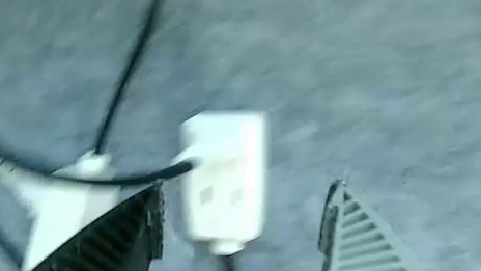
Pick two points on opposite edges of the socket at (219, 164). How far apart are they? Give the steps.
Actual size: about 6.7 cm
Edges: (219, 111), (219, 254)
Apparent size = 254 - 111 = 143 px
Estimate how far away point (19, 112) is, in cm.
24.5
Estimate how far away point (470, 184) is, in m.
0.19
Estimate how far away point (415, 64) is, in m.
0.19
